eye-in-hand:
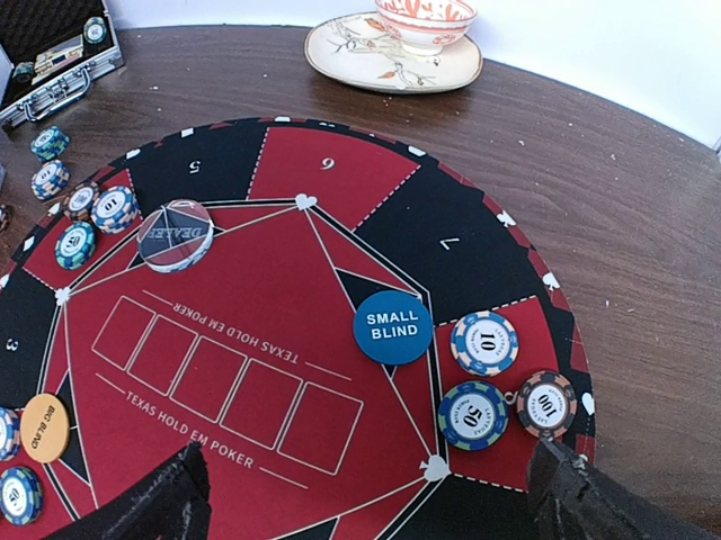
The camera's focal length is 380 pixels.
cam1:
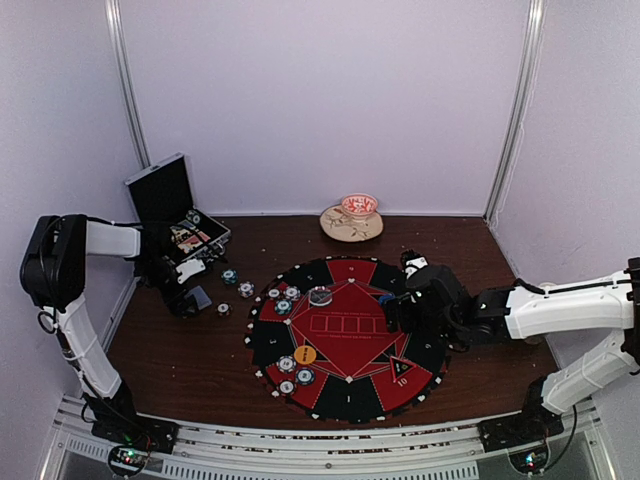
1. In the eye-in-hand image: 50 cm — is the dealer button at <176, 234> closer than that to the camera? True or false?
true
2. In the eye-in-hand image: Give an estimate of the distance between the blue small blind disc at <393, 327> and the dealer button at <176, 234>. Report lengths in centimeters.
16.8
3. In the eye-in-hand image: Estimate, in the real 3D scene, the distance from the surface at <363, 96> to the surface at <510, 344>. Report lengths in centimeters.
27.6
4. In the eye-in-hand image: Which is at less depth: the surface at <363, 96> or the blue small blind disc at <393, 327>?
blue small blind disc at <393, 327>
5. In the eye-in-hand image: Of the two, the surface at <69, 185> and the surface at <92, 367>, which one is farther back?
surface at <69, 185>
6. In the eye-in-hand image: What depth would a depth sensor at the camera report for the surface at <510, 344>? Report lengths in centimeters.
21.8
